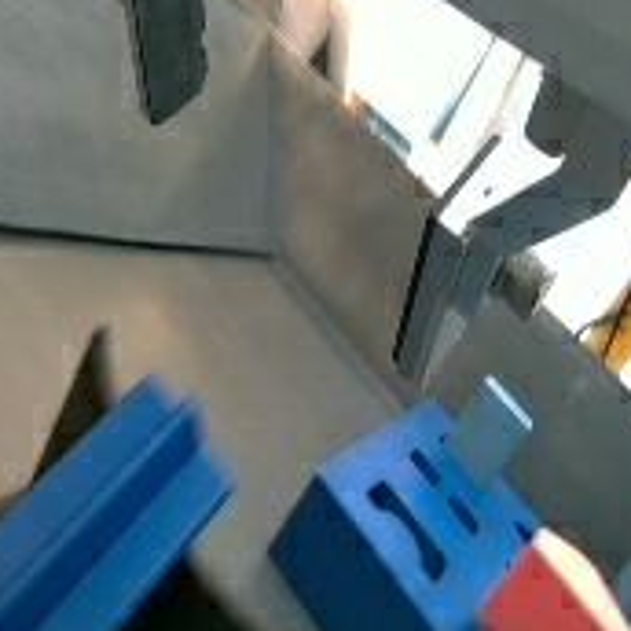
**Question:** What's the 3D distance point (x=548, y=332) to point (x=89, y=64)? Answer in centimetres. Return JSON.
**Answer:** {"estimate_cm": 45.1}

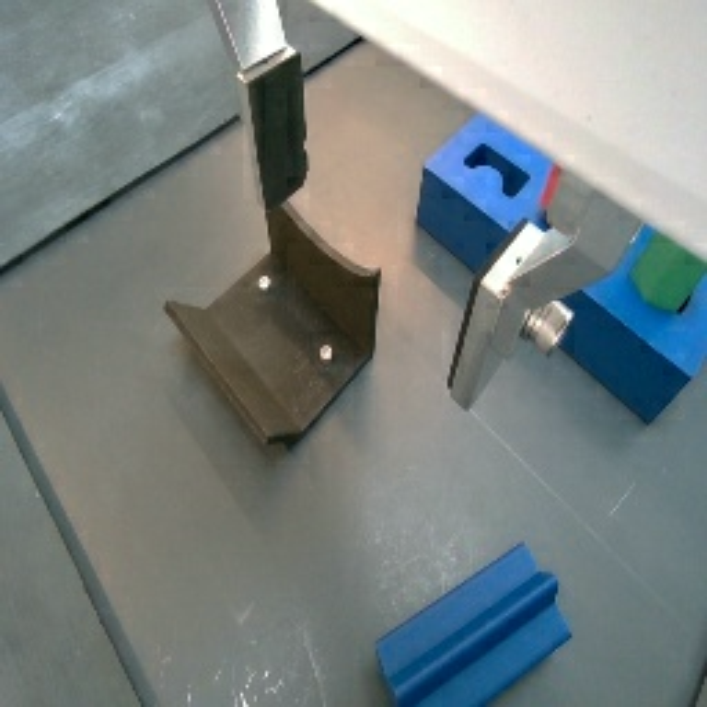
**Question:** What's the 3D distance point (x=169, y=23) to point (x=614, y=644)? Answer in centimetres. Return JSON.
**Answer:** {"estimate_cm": 54.6}

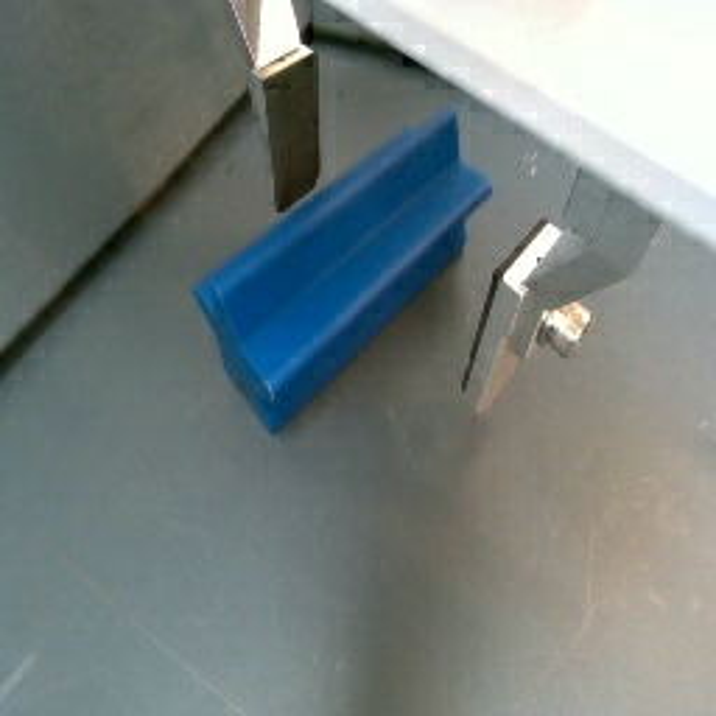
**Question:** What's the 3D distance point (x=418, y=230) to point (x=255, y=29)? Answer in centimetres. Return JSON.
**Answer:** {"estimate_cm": 6.8}

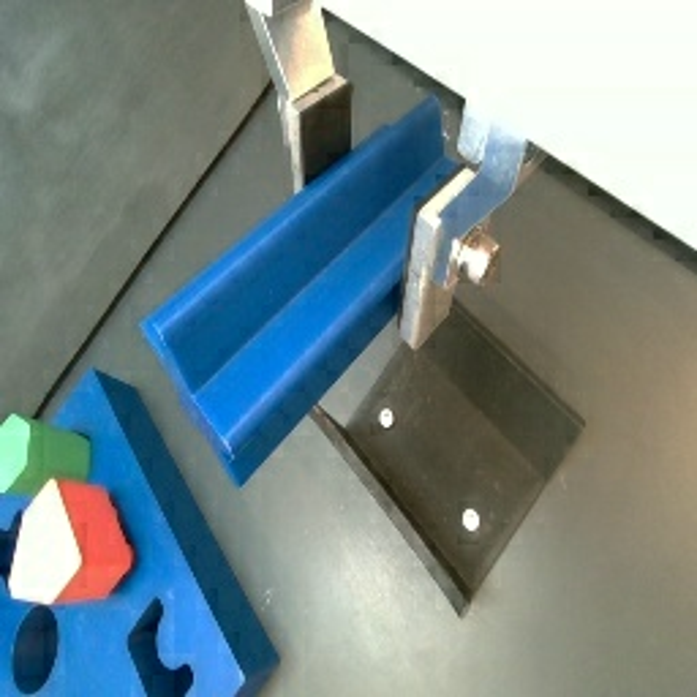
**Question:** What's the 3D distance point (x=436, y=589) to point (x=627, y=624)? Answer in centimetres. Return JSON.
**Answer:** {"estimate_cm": 10.8}

